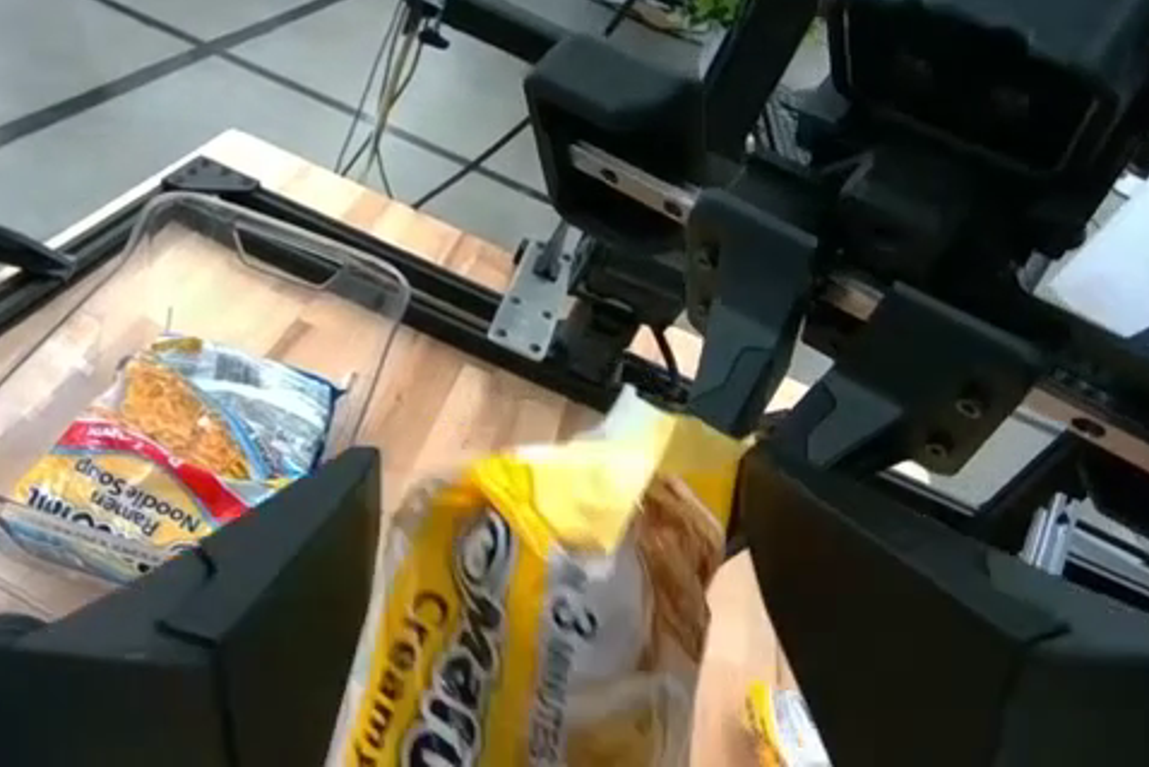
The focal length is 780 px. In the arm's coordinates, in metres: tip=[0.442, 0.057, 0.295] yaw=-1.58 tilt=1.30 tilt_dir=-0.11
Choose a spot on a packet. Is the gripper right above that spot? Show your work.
Packet: at (205, 429)
Going straight down, the gripper lands at: (540, 526)
Error right in the picture ≈ -0.090 m
Error up in the picture ≈ 0.222 m
Picture right, in the arm's axes = (cos(yaw), sin(yaw)) = (cos(-1.58), sin(-1.58)) = (-0.009, -1.000)
Picture up, in the arm's axes = (-sin(yaw), cos(yaw)) = (1.000, -0.009)
Move = error right × picture right + error up × picture up = -0.090 × (-0.009, -1.000) + 0.222 × (1.000, -0.009) = (0.223, 0.088) m
New position = tip + move = (0.442, 0.057) + (0.223, 0.088) = (0.665, 0.145) m
Distance to move = √(0.223² + 0.088²) = 0.240 m
Lined up (within 0.02 m)? 0.240 ≥ 0.02, so no
